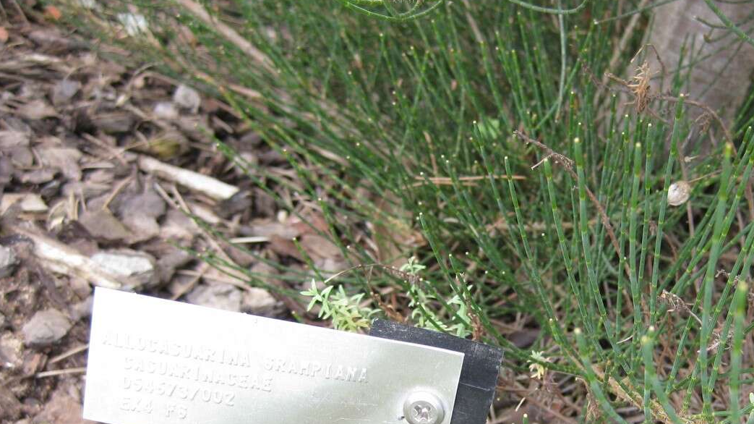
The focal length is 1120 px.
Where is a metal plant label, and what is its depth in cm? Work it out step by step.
Position in the image: (264, 381)
Opposite edges: (87, 354), (452, 409)
Size in pixels = √((452 − 87)² + (409 − 354)²) = 369 px
Actual size ≈ 10.1 cm
Depth = focal length × actual size / size in pixels = 1120 × 10.1 / 369 = 30.7 cm
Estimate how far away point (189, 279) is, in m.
0.45
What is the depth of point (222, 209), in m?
0.47
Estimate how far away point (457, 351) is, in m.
0.31
